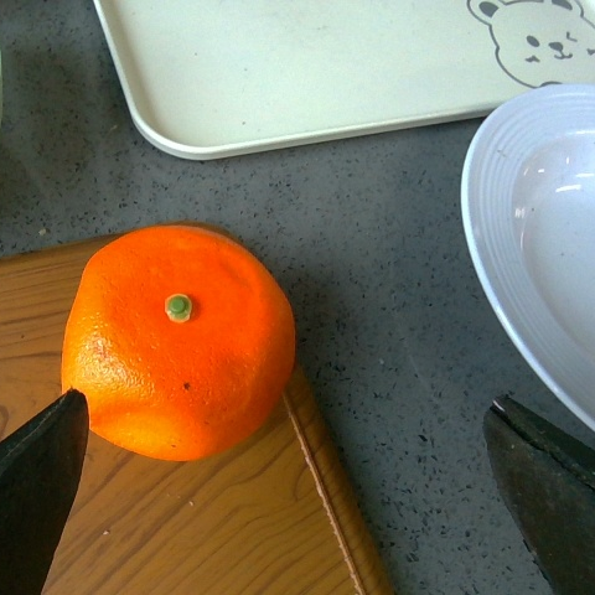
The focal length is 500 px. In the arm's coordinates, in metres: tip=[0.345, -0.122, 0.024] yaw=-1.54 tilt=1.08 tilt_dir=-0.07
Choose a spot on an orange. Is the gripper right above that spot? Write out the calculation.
Orange: at (177, 340)
Going straight down, the gripper lands at: (213, 490)
Error right in the image ~ -0.020 m
Error up in the image ~ 0.027 m
Image right, in the arm's axes = (cos(yaw), sin(yaw)) = (cos(-1.54), sin(-1.54)) = (0.031, -1.000)
Image up, in the arm's axes = (-sin(yaw), cos(yaw)) = (1.000, 0.031)
Move = error right * image right + error up * image up = -0.020 * (0.031, -1.000) + 0.027 * (1.000, 0.031) = (0.026, 0.021) m
Target = tip + move = (0.345, -0.122) + (0.026, 0.021) = (0.371, -0.101) m
Distance to move = sqrt(0.026**2 + 0.021**2) = 0.033 m
Lined up (within 0.02 m)? 0.033 >= 0.02, so no
